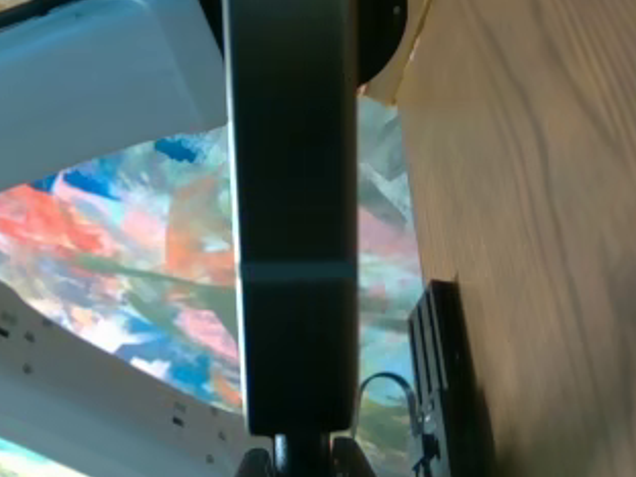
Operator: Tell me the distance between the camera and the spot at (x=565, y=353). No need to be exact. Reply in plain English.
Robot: Roughly 38 cm from the viewpoint.
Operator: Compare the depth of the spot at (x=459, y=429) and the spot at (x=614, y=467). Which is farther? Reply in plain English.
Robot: Looks like the spot at (x=459, y=429).
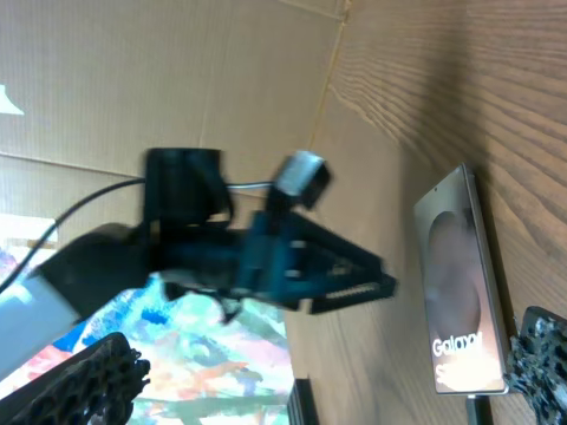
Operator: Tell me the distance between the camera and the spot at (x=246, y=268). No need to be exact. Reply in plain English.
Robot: Roughly 29 cm from the viewpoint.
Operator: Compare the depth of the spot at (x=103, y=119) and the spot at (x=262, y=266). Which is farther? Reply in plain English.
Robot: Looks like the spot at (x=103, y=119).
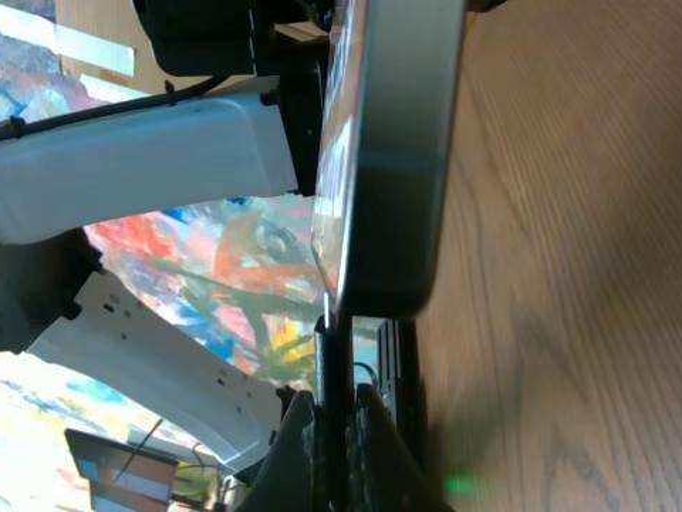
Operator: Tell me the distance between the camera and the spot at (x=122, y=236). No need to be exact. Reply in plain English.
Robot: Roughly 107 cm from the viewpoint.
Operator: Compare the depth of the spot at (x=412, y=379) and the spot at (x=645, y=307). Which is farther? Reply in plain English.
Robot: Looks like the spot at (x=412, y=379).
